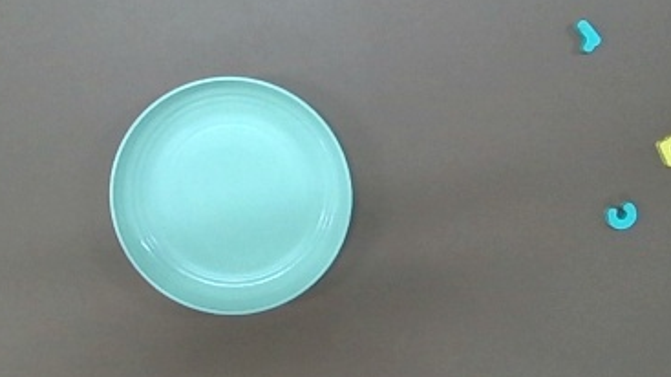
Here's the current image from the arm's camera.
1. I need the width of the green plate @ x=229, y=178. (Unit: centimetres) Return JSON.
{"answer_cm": 19.7}
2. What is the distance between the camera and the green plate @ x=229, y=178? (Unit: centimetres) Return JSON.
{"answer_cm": 59.6}
